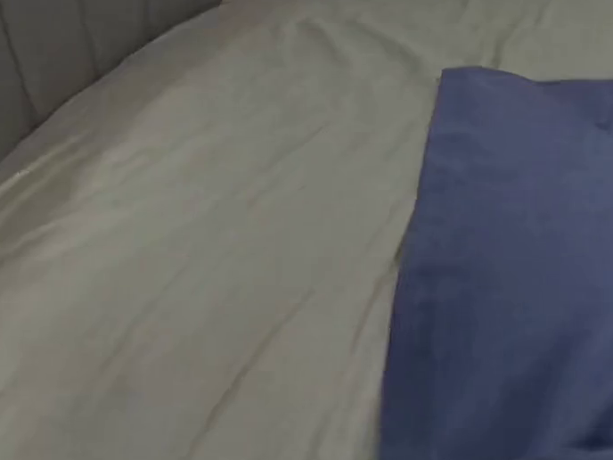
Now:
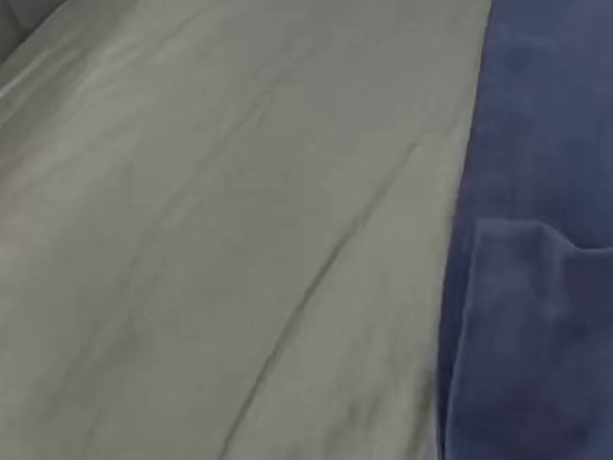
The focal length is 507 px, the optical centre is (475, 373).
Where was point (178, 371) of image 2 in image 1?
[156, 414]
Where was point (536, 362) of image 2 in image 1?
[407, 416]
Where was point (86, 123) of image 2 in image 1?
[93, 217]
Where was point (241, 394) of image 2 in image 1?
[201, 432]
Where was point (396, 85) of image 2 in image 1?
[335, 212]
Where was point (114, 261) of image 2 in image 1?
[113, 332]
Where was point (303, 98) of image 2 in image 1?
[264, 219]
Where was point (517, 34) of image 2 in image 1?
[434, 170]
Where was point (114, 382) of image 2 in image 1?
[107, 419]
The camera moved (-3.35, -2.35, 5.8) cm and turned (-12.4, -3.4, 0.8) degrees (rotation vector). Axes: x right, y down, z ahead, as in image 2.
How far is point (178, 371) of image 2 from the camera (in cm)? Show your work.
Same point in image 1: (156, 414)
Lens distortion: too large to triangulate
Estimated depth ≈ 15.3 cm
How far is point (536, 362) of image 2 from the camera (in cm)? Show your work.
Same point in image 1: (407, 416)
Lens distortion: small
Without the rotation = (407, 416) rotated by (12.4, 3.4, -0.8) degrees = (437, 307)
Shift in x = 437 − 536 = -99 px
Pixels from centre = 437 − 475 = -38 px
Depth = (focal length × move right − pixels from centre × move ahead) / shift = (507 × (-3.35) − (-38) × 5.8) / (-99) = (-1698.45 − (-220.4)) / (-99) = -1478.05 / (-99) = 14.9 cm
